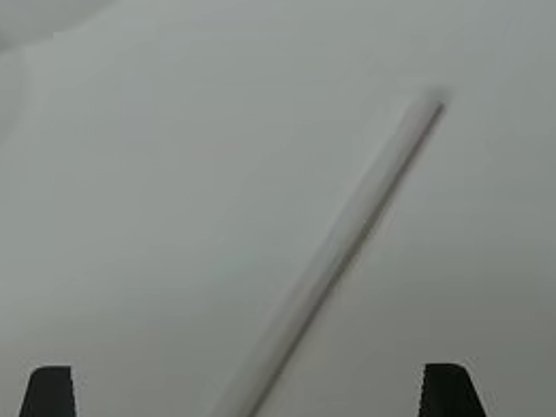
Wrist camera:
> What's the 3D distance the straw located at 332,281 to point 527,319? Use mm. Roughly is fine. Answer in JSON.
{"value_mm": 51}
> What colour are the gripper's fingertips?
Black or very dark
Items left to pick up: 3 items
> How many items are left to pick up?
There are 3 items left to pick up.
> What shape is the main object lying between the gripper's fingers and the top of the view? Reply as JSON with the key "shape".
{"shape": "long, thin and straight"}
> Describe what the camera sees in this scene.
A long, thin object lies diagonally on a plain, pale surface, with a dark shadow line along one side. Two dark gripper fingertips show at the bottom of the view. The picture is a little blurry, and there is a slightly darker grey patch in the top left corner.
